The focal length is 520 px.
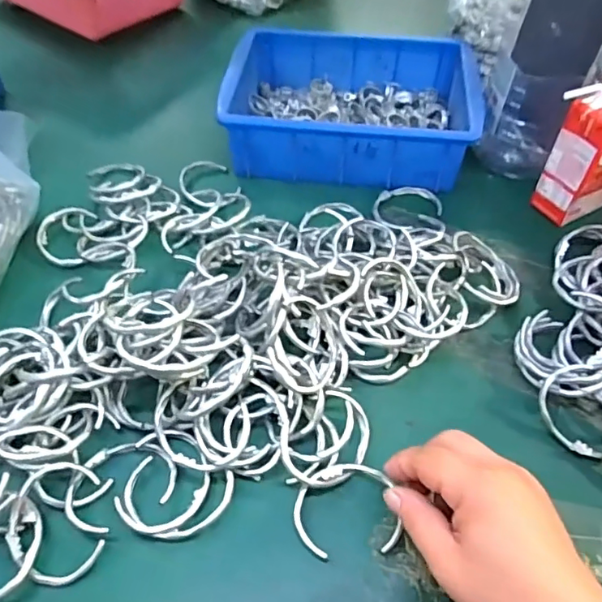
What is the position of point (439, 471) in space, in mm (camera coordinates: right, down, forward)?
(72, 89, 274)

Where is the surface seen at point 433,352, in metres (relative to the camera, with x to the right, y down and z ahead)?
(0.103, 0.040, 0.406)

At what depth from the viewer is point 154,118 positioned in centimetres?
61.6

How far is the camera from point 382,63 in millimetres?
579

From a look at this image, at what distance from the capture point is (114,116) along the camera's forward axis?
0.610 m

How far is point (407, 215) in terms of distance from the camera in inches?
19.39

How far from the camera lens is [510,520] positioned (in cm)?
24.7

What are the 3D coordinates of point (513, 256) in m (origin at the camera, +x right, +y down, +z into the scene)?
(0.189, -0.039, 0.465)

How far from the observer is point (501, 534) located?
245mm

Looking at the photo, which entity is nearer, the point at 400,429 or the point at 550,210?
the point at 400,429

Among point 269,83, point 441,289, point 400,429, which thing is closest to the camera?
point 400,429

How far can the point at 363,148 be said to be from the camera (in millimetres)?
487

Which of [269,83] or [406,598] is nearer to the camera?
[406,598]

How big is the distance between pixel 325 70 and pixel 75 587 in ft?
1.769

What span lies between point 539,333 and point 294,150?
0.272m

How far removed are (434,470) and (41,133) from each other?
53.8cm

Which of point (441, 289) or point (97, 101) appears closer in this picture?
point (441, 289)

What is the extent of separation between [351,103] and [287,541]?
0.454 metres

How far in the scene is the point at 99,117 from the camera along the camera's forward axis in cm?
60.6

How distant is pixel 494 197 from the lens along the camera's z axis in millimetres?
517

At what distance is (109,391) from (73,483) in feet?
0.208

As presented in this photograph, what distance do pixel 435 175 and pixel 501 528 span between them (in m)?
0.340

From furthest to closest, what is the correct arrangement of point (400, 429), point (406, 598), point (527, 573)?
point (400, 429) → point (406, 598) → point (527, 573)
